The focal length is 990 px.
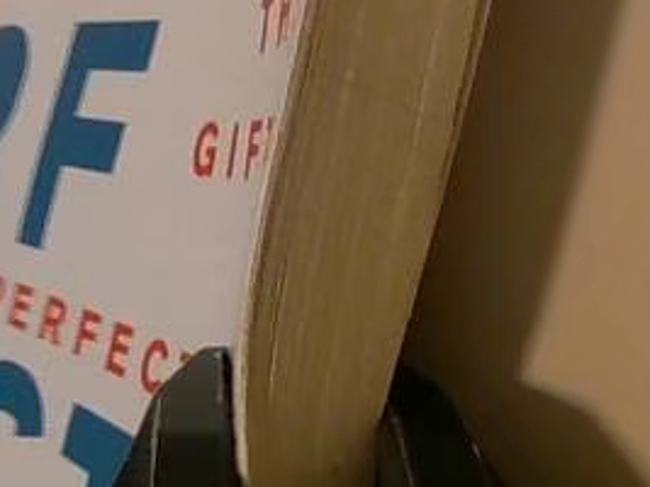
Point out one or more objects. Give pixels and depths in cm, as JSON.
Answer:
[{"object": "book", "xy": [234, 93], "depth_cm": 11.9}]

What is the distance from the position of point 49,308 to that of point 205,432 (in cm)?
7.2

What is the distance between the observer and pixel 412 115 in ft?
0.285

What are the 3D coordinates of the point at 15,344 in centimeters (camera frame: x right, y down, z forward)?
(-4.9, 1.6, 15.4)

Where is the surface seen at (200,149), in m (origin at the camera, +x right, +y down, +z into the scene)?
(-0.015, -0.012, 0.124)

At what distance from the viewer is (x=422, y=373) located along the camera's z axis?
0.102 metres

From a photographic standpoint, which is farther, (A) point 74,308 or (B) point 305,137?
(A) point 74,308

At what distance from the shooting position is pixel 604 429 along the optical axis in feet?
0.314

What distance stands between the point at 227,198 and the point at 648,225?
46 mm

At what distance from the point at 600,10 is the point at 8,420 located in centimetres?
10.3

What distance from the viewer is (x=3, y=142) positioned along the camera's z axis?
175 millimetres

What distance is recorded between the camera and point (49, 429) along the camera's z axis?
140 millimetres

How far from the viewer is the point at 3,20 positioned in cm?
18.9

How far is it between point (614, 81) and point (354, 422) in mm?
41

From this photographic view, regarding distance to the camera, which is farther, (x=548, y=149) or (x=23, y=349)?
(x=23, y=349)

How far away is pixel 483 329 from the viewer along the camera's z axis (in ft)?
0.331

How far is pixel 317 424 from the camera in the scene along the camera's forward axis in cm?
8.4
